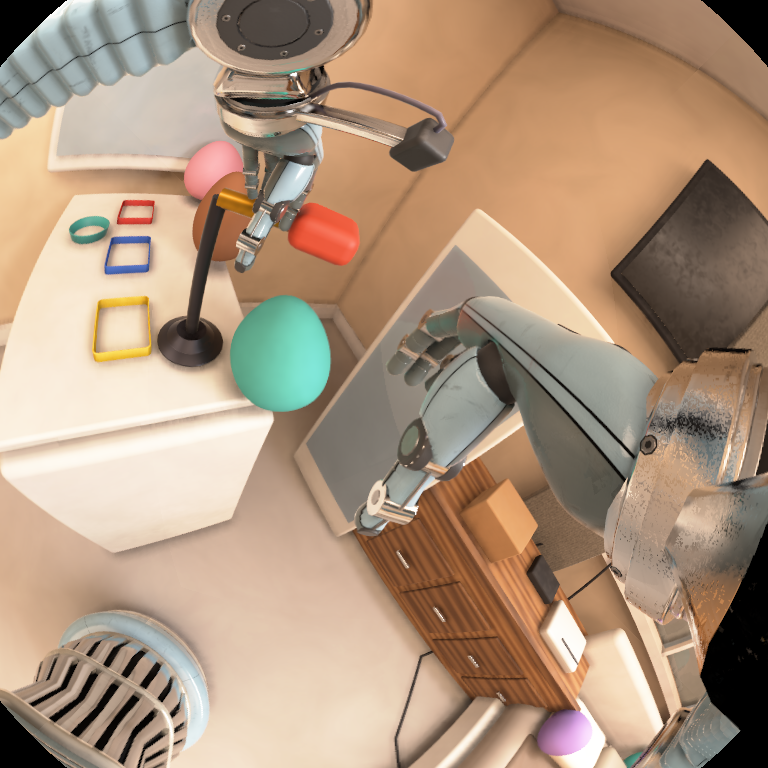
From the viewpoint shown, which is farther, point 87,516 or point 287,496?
point 287,496

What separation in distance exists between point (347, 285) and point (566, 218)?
1428 millimetres

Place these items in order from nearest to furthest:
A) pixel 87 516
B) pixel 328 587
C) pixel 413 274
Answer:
pixel 87 516 < pixel 328 587 < pixel 413 274

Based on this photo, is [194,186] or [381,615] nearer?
[194,186]

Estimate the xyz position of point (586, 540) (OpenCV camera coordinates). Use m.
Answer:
(0.825, 0.638, 0.912)

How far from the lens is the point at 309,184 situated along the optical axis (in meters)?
0.262

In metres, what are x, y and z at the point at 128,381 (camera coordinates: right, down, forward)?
(-0.399, -0.004, 0.350)

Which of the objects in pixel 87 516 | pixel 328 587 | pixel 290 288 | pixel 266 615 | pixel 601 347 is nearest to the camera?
pixel 601 347

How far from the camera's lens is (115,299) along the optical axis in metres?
0.386

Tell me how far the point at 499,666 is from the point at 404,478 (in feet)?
4.076

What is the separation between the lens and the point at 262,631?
74.6 centimetres

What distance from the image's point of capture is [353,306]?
6.408 feet

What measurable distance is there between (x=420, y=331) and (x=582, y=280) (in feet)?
3.830

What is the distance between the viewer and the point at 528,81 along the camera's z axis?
0.841 meters

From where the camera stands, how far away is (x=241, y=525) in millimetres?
974

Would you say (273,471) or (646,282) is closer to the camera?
(646,282)

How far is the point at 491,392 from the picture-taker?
3.97 inches

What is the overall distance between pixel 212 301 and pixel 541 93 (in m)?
1.723

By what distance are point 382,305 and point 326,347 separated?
4.672ft

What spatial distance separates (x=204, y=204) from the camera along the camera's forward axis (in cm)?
45.4

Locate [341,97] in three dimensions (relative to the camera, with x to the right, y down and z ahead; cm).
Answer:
(-18.0, -121.4, 85.0)

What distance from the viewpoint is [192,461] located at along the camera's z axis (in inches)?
17.71

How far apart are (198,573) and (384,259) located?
1.825m
